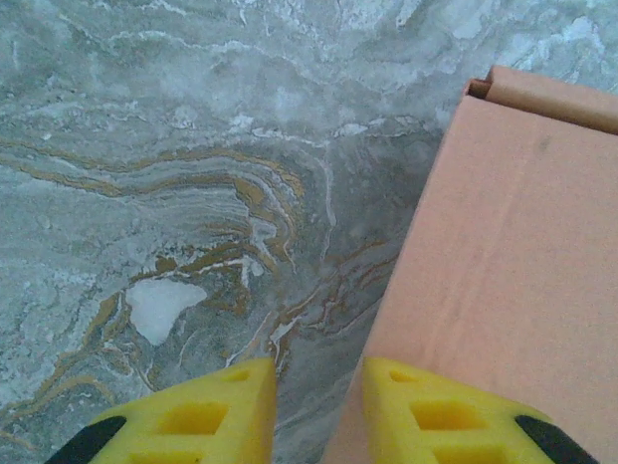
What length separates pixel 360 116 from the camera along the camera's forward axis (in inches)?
4.69

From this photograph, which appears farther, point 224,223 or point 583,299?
point 224,223

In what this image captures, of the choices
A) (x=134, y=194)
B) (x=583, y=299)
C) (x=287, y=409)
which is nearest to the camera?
(x=583, y=299)

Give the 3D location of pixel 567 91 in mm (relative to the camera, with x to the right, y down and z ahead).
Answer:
(60, -33, 90)

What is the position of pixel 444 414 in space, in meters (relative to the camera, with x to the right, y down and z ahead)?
(0.024, 0.033, 0.070)

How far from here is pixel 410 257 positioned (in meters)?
0.092

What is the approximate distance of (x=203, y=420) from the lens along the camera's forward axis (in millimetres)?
72

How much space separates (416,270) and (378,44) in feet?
0.231

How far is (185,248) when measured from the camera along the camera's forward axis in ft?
0.369

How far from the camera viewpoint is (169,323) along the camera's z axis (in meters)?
0.114

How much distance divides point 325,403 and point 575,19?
0.157 m

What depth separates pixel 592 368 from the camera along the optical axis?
8.5cm

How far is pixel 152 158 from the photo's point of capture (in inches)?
4.19

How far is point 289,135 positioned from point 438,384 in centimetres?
7.7

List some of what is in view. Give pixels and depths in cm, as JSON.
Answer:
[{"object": "box", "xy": [516, 242], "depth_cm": 8.8}]

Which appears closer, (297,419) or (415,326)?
(415,326)

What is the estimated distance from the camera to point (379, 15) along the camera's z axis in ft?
0.379

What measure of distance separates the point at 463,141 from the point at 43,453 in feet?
0.465
